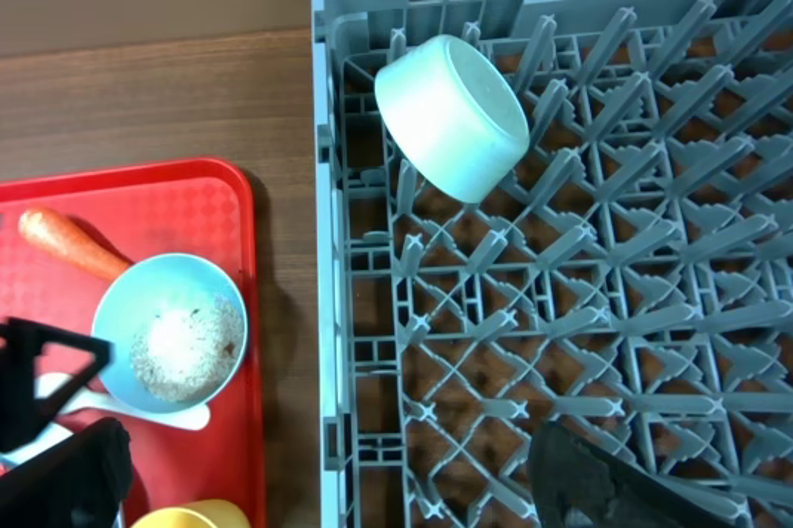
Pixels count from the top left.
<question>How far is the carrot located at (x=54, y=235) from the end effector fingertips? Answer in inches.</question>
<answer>15.2 in.</answer>
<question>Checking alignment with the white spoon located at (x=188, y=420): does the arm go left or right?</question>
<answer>Left.</answer>
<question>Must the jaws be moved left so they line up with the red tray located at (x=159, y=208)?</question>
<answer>Yes.</answer>
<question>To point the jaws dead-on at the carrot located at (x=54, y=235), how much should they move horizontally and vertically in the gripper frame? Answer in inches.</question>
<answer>Left by 9.1 in, down by 2.8 in.</answer>
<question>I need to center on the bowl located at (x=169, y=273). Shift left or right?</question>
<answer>Left.</answer>
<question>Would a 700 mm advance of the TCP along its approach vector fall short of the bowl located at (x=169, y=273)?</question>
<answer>No.</answer>
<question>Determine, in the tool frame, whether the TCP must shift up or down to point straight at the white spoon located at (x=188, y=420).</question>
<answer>Down.</answer>
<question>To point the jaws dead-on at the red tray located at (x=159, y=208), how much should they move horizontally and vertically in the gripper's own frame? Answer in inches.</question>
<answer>Left by 6.0 in, down by 2.4 in.</answer>
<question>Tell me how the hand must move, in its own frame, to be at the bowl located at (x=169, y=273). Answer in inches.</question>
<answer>Left by 5.0 in, down by 3.7 in, forward by 10.7 in.</answer>
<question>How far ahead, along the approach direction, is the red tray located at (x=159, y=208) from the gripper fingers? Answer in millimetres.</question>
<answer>340 mm.</answer>
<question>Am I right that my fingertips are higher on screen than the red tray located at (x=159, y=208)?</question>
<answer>No.</answer>
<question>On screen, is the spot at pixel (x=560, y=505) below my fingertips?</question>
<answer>Yes.</answer>
